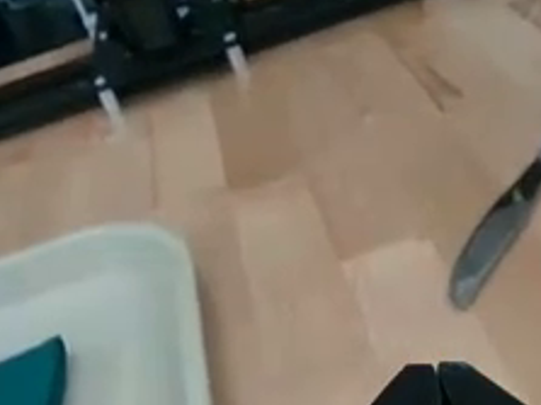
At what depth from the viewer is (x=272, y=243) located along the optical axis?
43.4 centimetres

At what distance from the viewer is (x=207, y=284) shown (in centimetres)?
42.2

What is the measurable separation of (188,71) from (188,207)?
0.652ft

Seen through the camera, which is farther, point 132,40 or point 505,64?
point 132,40

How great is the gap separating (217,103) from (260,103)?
1.59 inches

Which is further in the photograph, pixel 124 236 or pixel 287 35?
pixel 287 35

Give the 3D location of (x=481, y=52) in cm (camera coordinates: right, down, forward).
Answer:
(14.9, -10.5, 55.2)

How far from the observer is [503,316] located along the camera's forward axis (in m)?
0.335

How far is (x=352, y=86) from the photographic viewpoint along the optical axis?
56.4 centimetres

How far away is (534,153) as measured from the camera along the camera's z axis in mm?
429

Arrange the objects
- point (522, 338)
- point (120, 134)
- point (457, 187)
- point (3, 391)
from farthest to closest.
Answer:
point (120, 134) → point (457, 187) → point (3, 391) → point (522, 338)

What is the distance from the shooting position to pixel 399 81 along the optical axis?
549 millimetres

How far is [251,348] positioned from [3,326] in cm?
15.5

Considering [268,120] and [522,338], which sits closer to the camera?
[522,338]

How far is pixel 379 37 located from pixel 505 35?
0.103 metres

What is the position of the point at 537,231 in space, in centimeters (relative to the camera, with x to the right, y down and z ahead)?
(13.1, 1.4, 37.5)

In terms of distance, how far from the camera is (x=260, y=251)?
432 mm

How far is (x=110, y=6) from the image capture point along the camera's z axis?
642 mm

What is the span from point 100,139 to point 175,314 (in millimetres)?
277

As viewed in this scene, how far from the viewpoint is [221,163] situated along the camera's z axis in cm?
52.9

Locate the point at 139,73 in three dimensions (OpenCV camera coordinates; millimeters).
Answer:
(-103, -102, 654)

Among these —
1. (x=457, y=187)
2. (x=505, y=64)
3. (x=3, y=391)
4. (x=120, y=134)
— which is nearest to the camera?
(x=3, y=391)

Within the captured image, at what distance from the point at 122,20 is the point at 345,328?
0.389m
